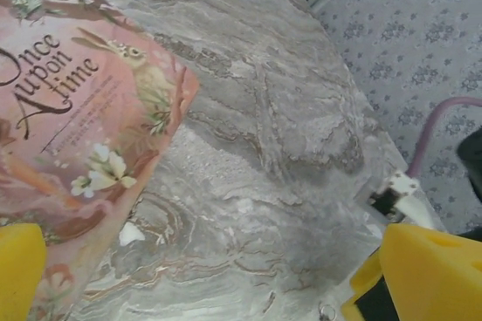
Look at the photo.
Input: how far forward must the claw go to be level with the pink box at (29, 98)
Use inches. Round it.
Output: Around 4 in
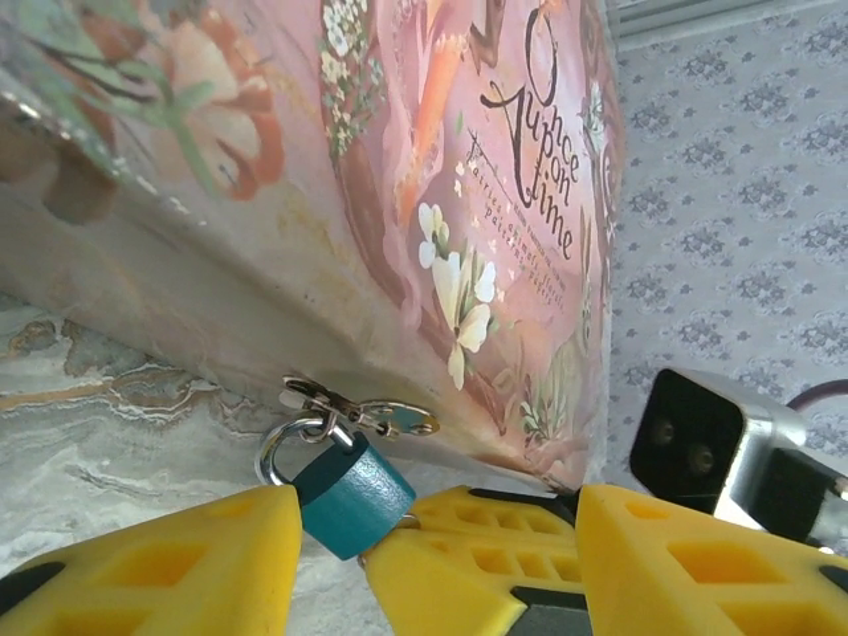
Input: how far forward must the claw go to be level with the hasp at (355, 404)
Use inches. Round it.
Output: Around 1 in
